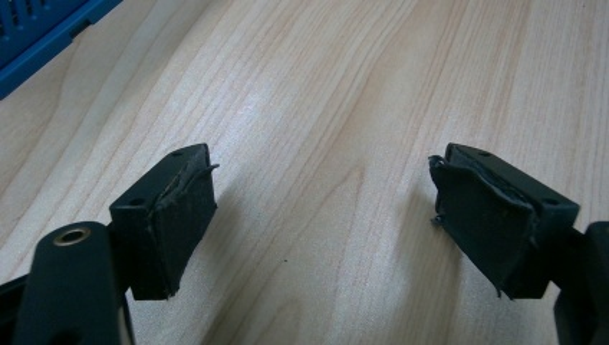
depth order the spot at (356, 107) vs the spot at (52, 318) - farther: spot at (356, 107)
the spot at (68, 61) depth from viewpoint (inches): 5
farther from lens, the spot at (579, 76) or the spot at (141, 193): spot at (579, 76)
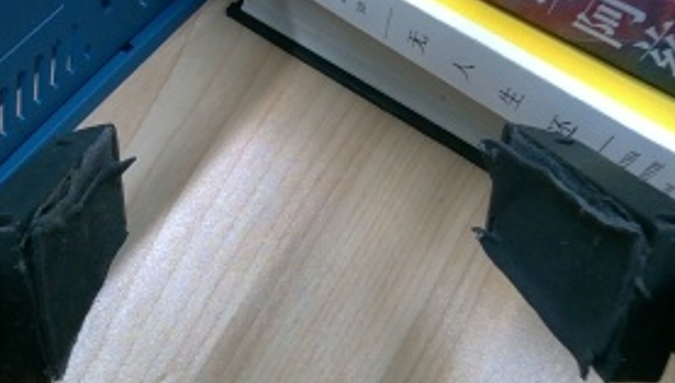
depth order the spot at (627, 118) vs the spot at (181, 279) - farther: spot at (181, 279)
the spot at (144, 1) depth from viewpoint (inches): 6
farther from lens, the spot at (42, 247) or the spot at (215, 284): spot at (215, 284)
